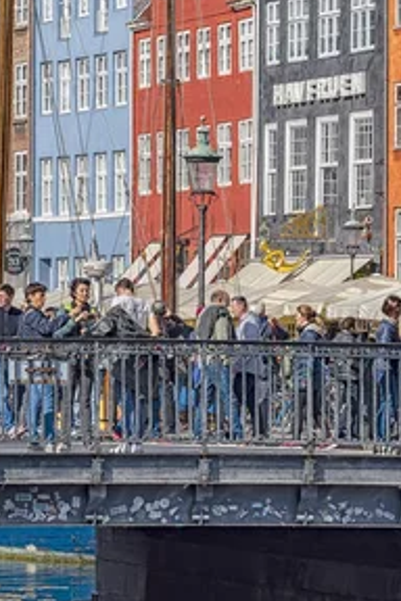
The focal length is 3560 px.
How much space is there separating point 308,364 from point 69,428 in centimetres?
267

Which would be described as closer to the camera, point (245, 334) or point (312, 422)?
point (312, 422)

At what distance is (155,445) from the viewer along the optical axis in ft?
108

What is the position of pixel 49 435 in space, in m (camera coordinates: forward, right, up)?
(32.56, -1.38, -1.23)

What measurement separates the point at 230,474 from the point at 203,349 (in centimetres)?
130

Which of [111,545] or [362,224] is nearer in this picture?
[111,545]

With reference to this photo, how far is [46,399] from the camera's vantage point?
107 feet

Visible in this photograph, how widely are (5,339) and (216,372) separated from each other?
229cm

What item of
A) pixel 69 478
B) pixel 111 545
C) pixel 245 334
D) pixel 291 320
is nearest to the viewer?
pixel 69 478

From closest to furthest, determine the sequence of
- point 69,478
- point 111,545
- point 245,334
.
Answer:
point 69,478
point 245,334
point 111,545

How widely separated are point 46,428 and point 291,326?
120 ft

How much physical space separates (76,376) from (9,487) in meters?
1.42

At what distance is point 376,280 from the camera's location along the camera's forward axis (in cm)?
5987

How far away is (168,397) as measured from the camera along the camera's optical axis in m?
33.4

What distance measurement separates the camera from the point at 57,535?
194 ft

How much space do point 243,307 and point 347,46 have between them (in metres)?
42.5

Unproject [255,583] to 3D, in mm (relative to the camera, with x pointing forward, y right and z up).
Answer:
(40918, 633, -3241)

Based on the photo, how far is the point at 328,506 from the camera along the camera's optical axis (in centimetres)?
3335

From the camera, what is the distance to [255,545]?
133ft

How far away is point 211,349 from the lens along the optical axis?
109ft

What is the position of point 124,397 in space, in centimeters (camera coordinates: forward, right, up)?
(3263, -70, -89)

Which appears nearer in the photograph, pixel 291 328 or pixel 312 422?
pixel 312 422

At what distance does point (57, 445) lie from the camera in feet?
106
